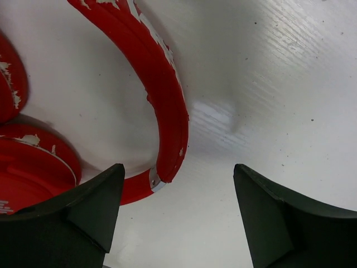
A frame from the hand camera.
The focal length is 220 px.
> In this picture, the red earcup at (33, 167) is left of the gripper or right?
The lateral correction needed for the red earcup at (33, 167) is to the left.
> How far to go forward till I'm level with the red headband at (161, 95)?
Measured along the approach axis, the fingertips are short of the red headband at (161, 95) by 16 millimetres.
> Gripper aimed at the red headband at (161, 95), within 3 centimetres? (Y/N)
N
